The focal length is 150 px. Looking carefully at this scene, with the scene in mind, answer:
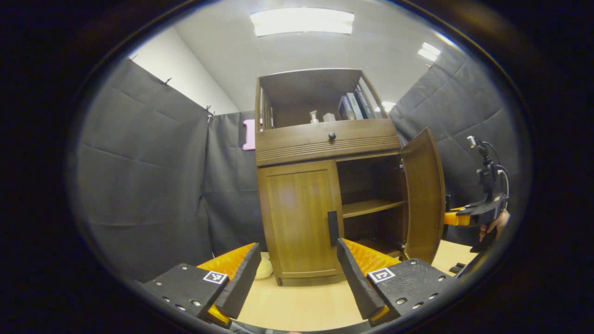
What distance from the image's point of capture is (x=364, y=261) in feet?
0.271

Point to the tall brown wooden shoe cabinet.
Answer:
[325, 138]

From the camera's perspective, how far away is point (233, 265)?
7.9 centimetres

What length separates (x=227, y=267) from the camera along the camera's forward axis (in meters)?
0.074
